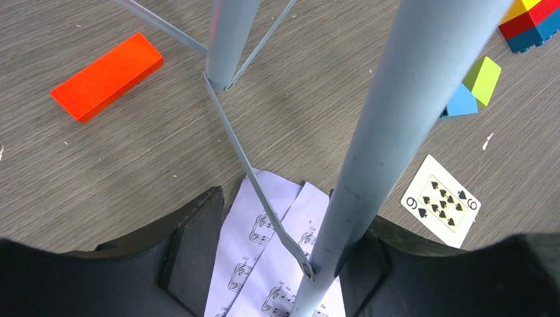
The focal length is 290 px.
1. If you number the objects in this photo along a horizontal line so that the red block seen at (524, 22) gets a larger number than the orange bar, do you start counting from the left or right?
left
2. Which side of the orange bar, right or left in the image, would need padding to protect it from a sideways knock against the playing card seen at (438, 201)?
right
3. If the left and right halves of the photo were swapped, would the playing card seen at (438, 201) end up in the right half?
no
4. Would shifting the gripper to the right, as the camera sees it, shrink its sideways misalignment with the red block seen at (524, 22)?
yes
